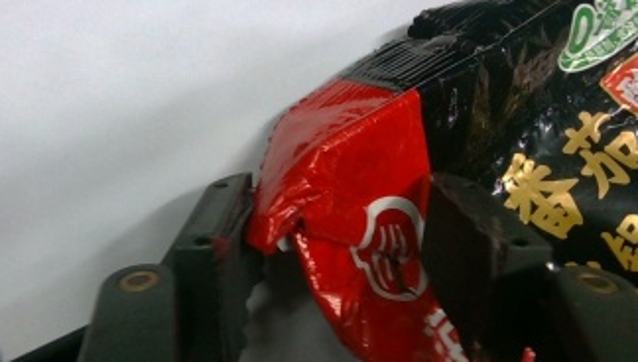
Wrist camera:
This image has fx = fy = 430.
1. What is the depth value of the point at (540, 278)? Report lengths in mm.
69 millimetres
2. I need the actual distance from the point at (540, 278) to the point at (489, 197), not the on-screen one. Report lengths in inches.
0.8 inches
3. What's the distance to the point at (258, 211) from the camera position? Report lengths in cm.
8.3 centimetres
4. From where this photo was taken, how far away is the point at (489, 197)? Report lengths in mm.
84 millimetres
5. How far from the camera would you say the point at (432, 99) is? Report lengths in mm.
95 millimetres
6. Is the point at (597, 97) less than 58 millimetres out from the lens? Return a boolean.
false
